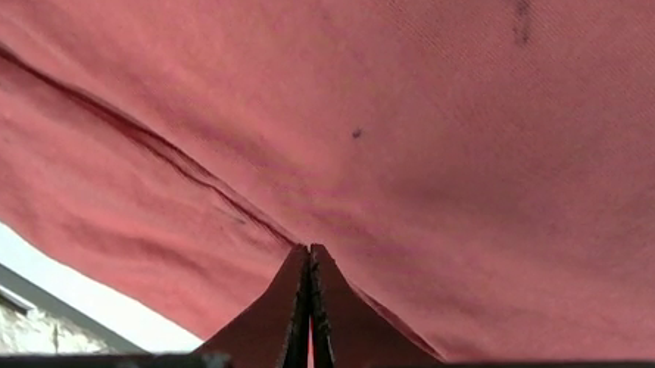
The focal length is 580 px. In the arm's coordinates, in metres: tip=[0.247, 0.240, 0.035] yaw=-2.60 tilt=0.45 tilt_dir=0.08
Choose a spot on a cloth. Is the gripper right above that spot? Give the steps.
Cloth: at (454, 47)
Going straight down, the gripper lands at: (342, 192)
Gap right in the picture ≈ 0.025 m
Gap up in the picture ≈ 0.050 m
Picture right, in the arm's axes = (cos(yaw), sin(yaw)) = (cos(-2.60), sin(-2.60)) = (-0.857, -0.516)
Picture up, in the arm's axes = (-sin(yaw), cos(yaw)) = (0.516, -0.857)
Move = gap right · picture right + gap up · picture up = 0.025 · (-0.857, -0.516) + 0.050 · (0.516, -0.857) = (0.004, -0.056) m
New position = tip + move = (0.247, 0.240) + (0.004, -0.056) = (0.251, 0.184) m
Length of the move = √(0.004² + (-0.056)²) = 0.056 m
Lined up (within 0.02 m)? 0.056 ≥ 0.02, so no
